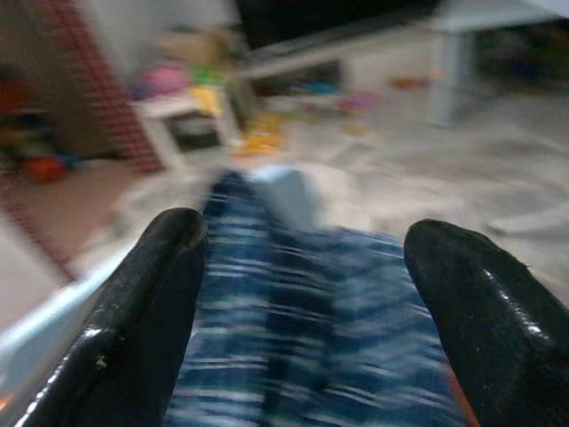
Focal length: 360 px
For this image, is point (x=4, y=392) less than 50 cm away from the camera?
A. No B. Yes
B.
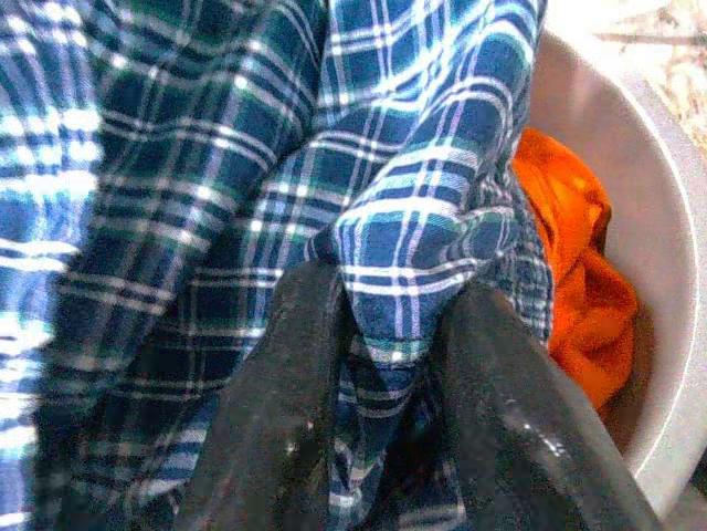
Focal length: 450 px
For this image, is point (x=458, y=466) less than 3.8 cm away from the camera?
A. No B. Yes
A.
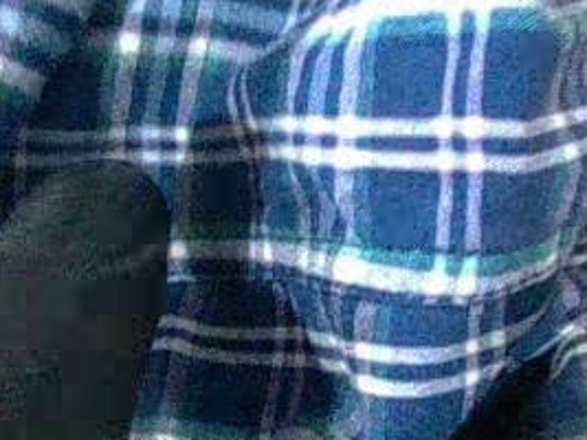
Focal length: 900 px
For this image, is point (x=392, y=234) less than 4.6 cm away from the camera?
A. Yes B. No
B.
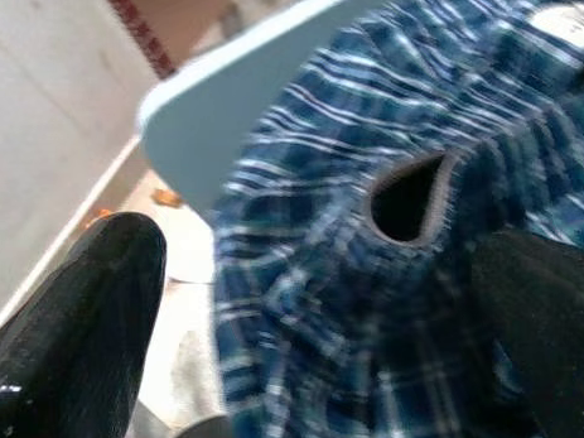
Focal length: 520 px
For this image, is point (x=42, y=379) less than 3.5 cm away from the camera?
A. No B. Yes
A.
